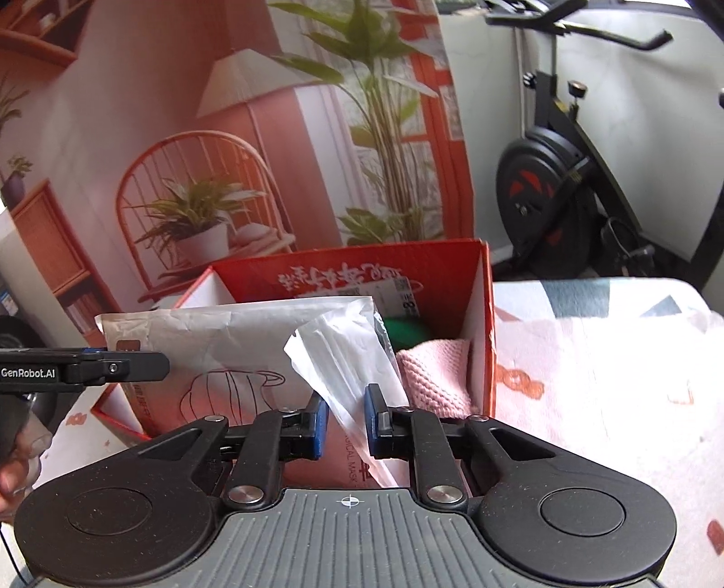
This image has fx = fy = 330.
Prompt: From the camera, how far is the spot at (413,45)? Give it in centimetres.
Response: 59.8

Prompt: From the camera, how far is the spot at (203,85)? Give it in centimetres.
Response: 57.1

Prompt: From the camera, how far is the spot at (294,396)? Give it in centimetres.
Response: 16.4

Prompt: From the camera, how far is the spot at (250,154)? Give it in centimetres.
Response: 69.6

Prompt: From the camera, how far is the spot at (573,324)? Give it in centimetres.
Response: 32.6

